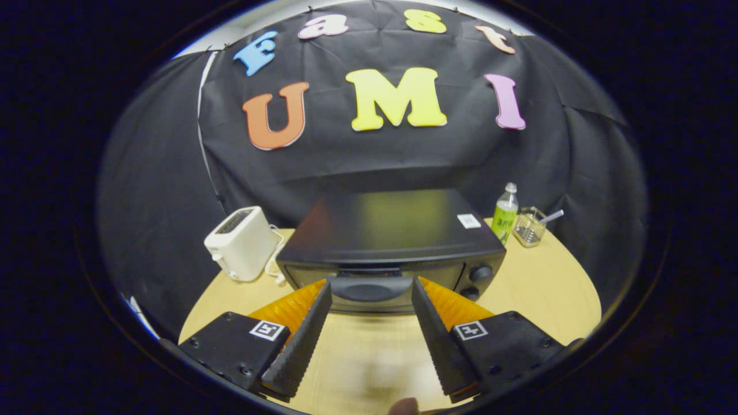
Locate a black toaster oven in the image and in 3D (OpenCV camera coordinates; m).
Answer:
(392,236), at (0.025, 0.041, 0.253)

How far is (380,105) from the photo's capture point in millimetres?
568

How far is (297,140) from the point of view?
0.61 m

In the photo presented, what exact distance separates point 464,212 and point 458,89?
0.62 meters

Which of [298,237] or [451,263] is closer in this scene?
[451,263]

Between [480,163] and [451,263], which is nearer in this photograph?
[451,263]

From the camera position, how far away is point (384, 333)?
0.879ft

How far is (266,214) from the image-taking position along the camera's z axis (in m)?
0.72

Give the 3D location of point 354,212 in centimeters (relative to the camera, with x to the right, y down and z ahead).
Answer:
(-3.4, 0.3, 32.6)

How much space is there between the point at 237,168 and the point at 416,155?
0.74m

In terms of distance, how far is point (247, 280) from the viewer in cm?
38.2

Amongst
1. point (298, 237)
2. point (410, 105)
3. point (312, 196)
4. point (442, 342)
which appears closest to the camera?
point (442, 342)

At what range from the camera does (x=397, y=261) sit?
20.7 cm

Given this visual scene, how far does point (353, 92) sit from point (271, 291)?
0.78 metres

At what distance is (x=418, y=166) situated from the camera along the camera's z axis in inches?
25.00

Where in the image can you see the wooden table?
(548, 288)

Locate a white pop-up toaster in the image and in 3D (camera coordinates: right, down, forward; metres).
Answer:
(241, 243), at (-0.335, 0.095, 0.372)

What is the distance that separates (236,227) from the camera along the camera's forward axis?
0.38 meters

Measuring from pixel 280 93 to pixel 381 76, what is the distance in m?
0.41

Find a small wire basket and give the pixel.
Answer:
(530,226)

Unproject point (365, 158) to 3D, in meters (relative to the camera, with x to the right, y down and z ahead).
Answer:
(-0.030, -0.214, 0.637)

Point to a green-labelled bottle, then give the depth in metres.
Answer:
(505, 214), 0.370 metres
